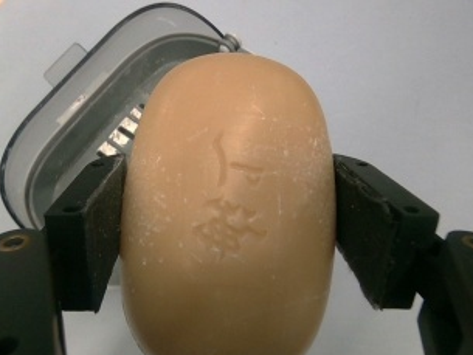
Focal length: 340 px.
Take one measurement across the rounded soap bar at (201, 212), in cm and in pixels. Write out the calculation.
Real size ≈ 5.5 cm
Edges: (123, 212), (334, 212)
Size in pixels = 334 − 123 = 211 px
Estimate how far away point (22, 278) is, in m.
0.061
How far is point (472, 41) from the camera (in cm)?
21.7
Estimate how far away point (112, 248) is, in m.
0.089
